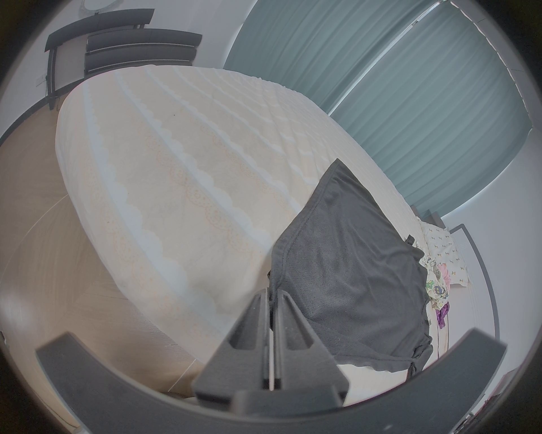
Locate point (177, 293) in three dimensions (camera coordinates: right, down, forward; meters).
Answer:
(-0.067, 0.055, 0.087)

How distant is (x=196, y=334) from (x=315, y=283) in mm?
115

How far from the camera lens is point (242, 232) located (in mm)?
135

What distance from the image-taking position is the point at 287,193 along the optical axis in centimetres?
19.8

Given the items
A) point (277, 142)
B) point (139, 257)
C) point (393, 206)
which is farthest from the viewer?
point (393, 206)

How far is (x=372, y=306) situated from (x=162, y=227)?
0.866 ft

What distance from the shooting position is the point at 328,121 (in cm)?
79.8

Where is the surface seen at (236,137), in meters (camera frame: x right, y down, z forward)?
(-0.053, -0.123, 0.207)

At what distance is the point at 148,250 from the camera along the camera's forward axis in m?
0.09

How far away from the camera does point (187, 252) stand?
0.336 feet

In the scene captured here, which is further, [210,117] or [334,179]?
[334,179]

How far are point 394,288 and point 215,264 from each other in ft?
1.04

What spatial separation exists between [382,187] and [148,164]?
2.899 feet

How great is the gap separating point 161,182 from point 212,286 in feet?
0.34

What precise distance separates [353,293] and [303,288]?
0.08 m

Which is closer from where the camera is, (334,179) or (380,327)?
(380,327)

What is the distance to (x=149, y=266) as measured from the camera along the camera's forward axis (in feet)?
0.28

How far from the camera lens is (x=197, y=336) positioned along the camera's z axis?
8.1 centimetres

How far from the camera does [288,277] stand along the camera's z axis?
126 mm

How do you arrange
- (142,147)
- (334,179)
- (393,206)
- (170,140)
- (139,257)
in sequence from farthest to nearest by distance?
(393,206)
(334,179)
(170,140)
(142,147)
(139,257)

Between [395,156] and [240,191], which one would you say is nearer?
[240,191]

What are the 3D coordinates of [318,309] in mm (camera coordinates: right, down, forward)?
(46, 89, 122)

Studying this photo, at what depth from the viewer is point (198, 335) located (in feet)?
0.27
